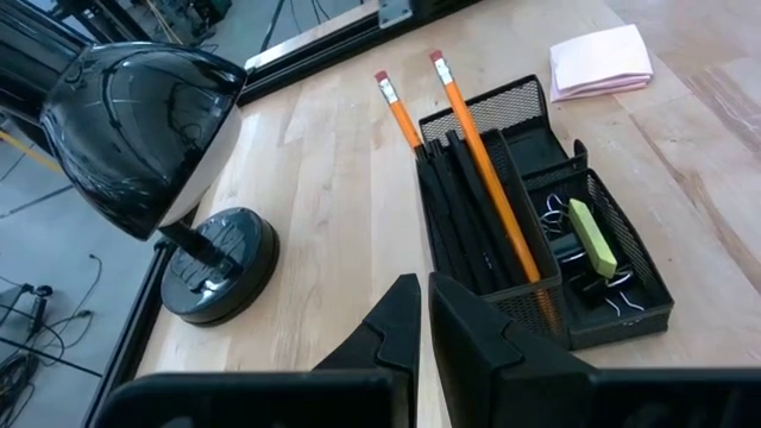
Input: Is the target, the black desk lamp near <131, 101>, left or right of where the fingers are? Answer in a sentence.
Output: From the hand's current position, the black desk lamp near <131, 101> is to the left.
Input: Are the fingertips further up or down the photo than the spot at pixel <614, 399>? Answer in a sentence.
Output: In the photo, the fingertips appear further up.
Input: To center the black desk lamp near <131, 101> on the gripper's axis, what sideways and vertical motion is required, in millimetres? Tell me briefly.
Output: You'd move 149 millimetres left and 44 millimetres up.
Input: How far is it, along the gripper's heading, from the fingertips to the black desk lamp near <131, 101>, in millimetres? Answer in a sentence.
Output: Along the tool axis, the black desk lamp near <131, 101> sits beyond the tool tip by 122 millimetres.
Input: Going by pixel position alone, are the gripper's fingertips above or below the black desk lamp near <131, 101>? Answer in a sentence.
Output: The gripper's fingertips appear below the black desk lamp near <131, 101> in the frame.
